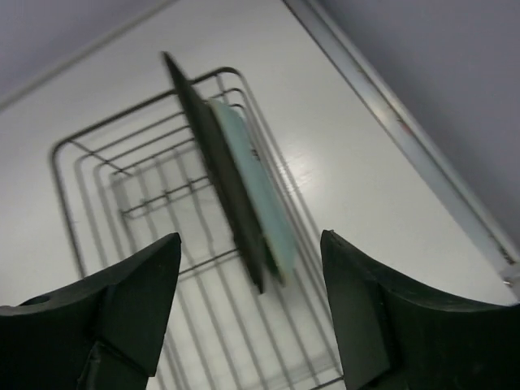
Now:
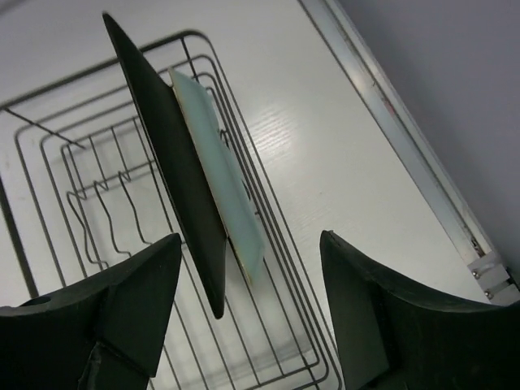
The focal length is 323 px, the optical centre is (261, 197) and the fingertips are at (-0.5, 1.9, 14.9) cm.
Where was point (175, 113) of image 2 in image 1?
[217, 132]
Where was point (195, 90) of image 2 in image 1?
[231, 115]
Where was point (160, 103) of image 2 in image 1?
[205, 123]
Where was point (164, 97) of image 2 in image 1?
[207, 119]
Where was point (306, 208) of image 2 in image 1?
[334, 222]
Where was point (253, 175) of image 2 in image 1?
[286, 192]
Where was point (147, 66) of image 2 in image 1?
[194, 93]
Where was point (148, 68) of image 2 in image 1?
[194, 95]
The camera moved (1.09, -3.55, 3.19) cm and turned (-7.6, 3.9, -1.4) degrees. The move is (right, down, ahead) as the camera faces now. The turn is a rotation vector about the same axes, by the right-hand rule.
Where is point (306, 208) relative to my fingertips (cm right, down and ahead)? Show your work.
Same point in image 1: (334, 222)
Lens distortion: small
With the camera's turn undone = (334, 222) rotated by (7.6, -3.9, 1.4) degrees = (311, 181)
Parallax in y = 181 - 208 = -27 px
Pixels from centre = 181 - 197 = -16 px
Depth = (focal length * move down - pixels from centre * move ahead) / parallax = (323 * (-3.55) - (-16) * 3.19) / (-27) = (-1146.65 - (-51.04)) / (-27) = -1095.61 / (-27) = 40.6 cm
Right of the camera = (x - centre x) * depth / focal length = (306 - 261) * 40.6 / 323 = 5.7 cm
Down from the camera = (y - centre y) * depth / focal length = (208 - 197) * 40.6 / 323 = 1.4 cm
Offset = (right, down, depth) - fingertips = (5.7, 1.4, 40.6) - (-0.5, 1.9, 14.9) = (6.2, -0.5, 25.7) cm
Between the fingers? no
